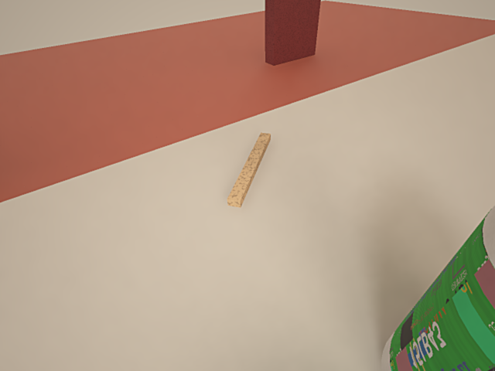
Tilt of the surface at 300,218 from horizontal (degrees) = 0
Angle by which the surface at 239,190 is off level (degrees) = 1
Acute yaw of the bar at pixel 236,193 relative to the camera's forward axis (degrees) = 19
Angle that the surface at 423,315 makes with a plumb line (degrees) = 0
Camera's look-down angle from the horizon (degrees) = 41
